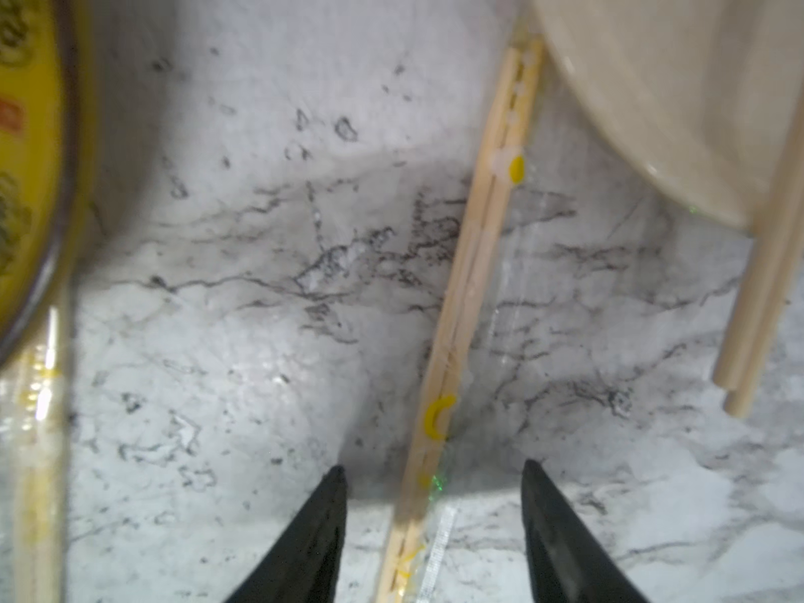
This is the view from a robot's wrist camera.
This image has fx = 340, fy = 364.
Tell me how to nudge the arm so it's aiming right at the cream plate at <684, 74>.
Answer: 2.1 inches to the right, 3.7 inches up.
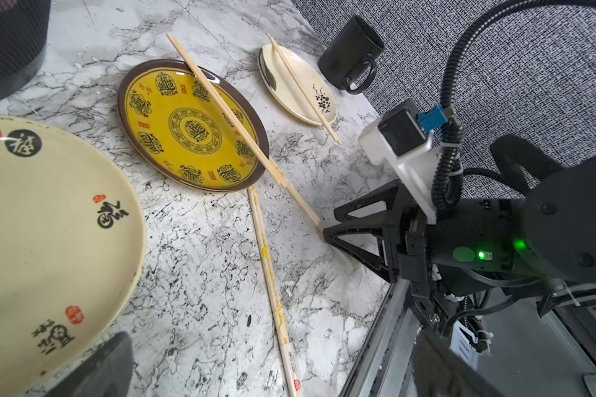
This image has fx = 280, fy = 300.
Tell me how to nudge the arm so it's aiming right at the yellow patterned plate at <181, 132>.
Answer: 3.2 inches to the left, 0.4 inches up.
